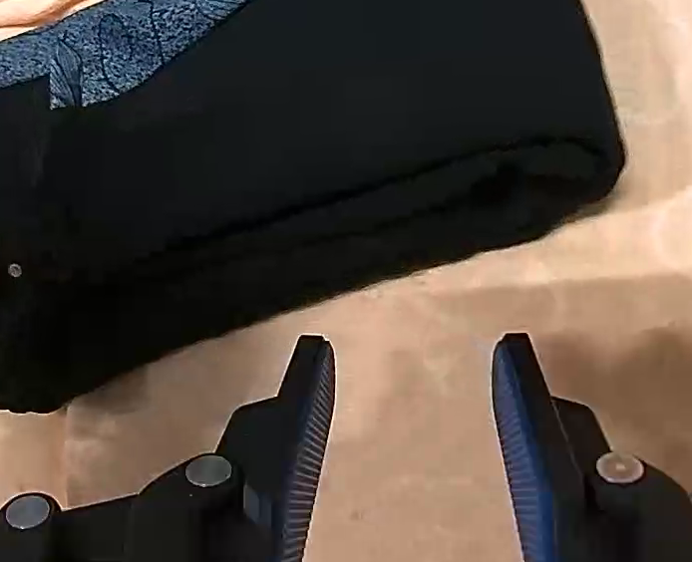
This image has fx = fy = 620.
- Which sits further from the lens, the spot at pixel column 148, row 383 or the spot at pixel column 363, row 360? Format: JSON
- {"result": "spot at pixel column 148, row 383"}
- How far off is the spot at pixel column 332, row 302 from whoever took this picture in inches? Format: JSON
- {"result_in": 8.4}
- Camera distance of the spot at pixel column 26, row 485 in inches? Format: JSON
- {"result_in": 11.0}
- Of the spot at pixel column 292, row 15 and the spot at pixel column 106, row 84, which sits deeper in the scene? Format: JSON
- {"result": "spot at pixel column 106, row 84"}
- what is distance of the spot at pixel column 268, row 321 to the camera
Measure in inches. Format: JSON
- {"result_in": 8.8}
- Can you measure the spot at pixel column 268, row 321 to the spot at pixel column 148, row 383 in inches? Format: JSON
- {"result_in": 2.7}
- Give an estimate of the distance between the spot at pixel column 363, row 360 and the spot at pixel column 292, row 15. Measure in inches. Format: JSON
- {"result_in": 4.8}
